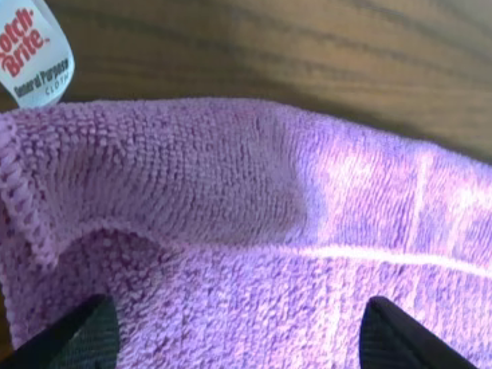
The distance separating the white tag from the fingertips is 8 centimeters.
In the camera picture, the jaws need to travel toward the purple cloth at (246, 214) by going up.
